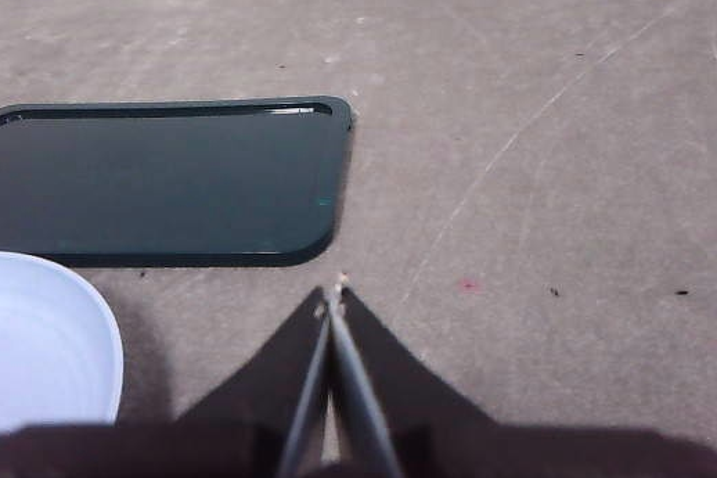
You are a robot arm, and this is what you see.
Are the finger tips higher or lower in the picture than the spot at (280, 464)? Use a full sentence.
The finger tips are higher in the picture.

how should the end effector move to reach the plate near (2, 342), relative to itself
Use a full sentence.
For the tool tip to get to the plate near (2, 342), move it 0.152m left, 0.102m down and 0.140m forward.

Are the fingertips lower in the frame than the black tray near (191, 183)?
Yes.

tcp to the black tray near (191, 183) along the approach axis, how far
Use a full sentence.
The remaining forward travel before the fingers are even with the black tray near (191, 183) is 0.243m.

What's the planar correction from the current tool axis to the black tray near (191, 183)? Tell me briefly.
It's 0.084m left and 0.063m down in the gripper's frame.

